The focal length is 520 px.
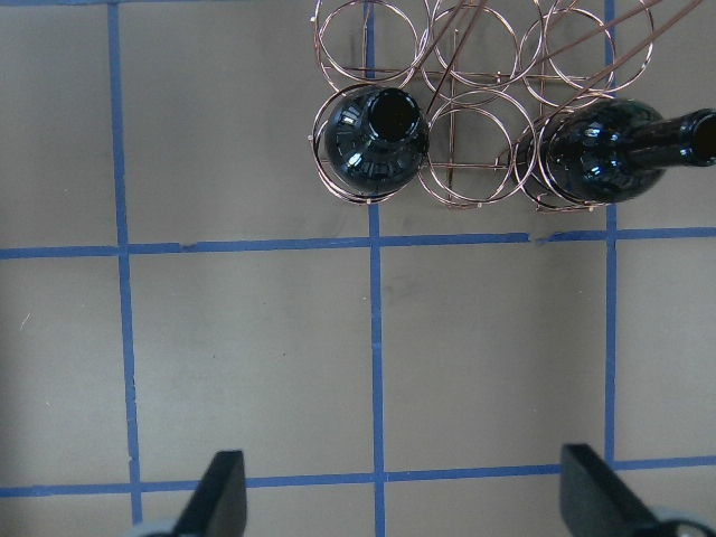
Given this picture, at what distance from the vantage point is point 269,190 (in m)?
0.504

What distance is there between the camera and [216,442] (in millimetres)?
518

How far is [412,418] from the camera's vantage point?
0.525m

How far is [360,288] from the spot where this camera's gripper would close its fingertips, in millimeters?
357

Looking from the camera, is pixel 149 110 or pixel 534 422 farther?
pixel 534 422

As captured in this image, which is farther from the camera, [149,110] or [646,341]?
[646,341]

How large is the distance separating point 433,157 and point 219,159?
0.208m

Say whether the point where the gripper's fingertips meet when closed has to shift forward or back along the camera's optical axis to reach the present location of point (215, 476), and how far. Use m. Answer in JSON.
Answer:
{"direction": "back", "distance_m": 0.032}

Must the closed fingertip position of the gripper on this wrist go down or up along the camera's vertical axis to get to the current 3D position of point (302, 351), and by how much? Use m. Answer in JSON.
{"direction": "down", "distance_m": 0.027}

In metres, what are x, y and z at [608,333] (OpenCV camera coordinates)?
(0.248, 0.071, 0.527)

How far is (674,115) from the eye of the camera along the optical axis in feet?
1.693

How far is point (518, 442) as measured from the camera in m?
0.531

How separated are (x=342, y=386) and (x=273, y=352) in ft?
0.253

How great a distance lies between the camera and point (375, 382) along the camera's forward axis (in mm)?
521

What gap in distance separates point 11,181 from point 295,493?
414 mm

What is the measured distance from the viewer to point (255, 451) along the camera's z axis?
1.708 feet

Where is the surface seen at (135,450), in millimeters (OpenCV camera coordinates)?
(-229, 185, 516)

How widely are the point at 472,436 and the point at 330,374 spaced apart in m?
0.159

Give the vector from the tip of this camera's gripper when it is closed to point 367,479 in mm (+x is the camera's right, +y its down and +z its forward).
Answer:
(-8, 159, 367)

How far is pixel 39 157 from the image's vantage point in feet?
1.617

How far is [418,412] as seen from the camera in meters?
0.525

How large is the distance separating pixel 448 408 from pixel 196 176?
340 millimetres

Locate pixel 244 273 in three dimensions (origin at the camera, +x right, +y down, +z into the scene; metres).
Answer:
(-0.118, 0.008, 0.508)

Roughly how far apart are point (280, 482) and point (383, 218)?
28.6 cm
